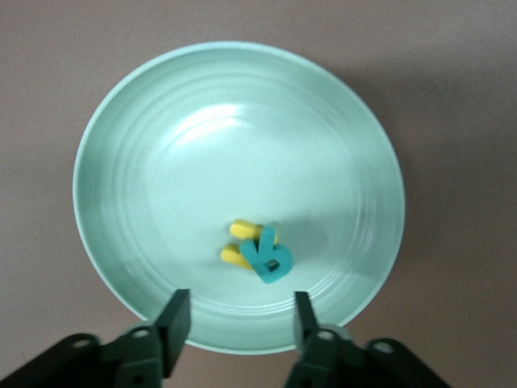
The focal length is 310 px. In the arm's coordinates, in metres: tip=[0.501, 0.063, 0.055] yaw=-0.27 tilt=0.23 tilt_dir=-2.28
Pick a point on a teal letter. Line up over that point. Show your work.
Teal letter: pixel (267, 257)
Spot straight below the gripper: (252, 271)
Error right in the image ≈ 0.010 m
Error up in the image ≈ 0.009 m
Image right, in the arm's axes = (cos(yaw), sin(yaw)) = (cos(-0.27), sin(-0.27)) = (0.964, -0.267)
Image up, in the arm's axes = (-sin(yaw), cos(yaw)) = (0.267, 0.964)
Move = error right × image right + error up × image up = 0.010 × (0.964, -0.267) + 0.009 × (0.267, 0.964) = (0.012, 0.006) m
Target = tip + move = (0.501, 0.063) + (0.012, 0.006) = (0.513, 0.069) m
Length of the move = √(0.012² + 0.006²) = 0.013 m
Lined up already (within 0.02 m)? 0.013 < 0.02, so yes
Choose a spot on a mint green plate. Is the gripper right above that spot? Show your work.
Mint green plate: pixel (121, 104)
Spot straight below the gripper: (252, 271)
Error right in the image ≈ -0.072 m
Error up in the image ≈ 0.107 m
Image right, in the arm's axes = (cos(yaw), sin(yaw)) = (cos(-0.27), sin(-0.27)) = (0.964, -0.267)
Image up, in the arm's axes = (-sin(yaw), cos(yaw)) = (0.267, 0.964)
Move = error right × image right + error up × image up = -0.072 × (0.964, -0.267) + 0.107 × (0.267, 0.964) = (-0.041, 0.122) m
Target = tip + move = (0.501, 0.063) + (-0.041, 0.122) = (0.460, 0.185) m
Length of the move = √((-0.041)² + 0.122²) = 0.129 m
Lined up (within 0.02 m)? 0.129 ≥ 0.02, so no
